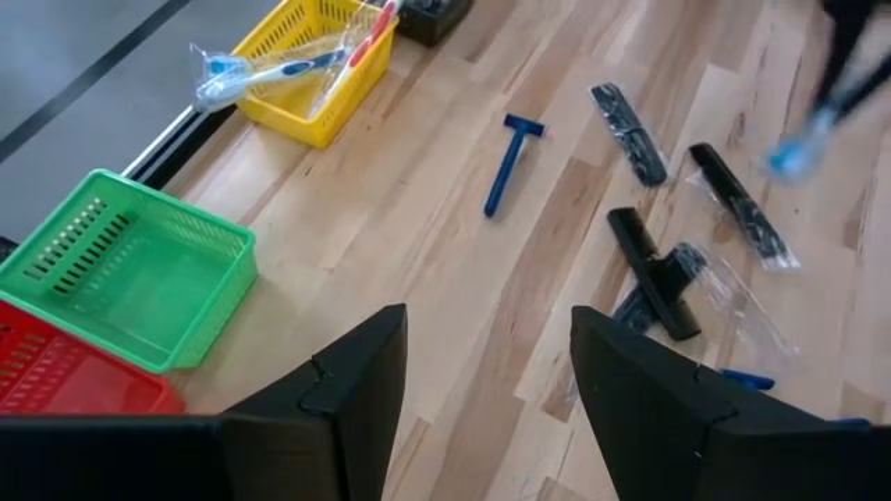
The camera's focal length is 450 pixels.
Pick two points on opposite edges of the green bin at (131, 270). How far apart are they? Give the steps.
Physical size ≈ 15.0 cm
Opposite edges: (41, 225), (230, 315)
Apparent size = √((230 − 41)² + (315 − 225)²) = 209 px
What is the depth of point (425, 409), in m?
0.34
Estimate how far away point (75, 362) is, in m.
0.34
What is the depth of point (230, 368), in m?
0.35
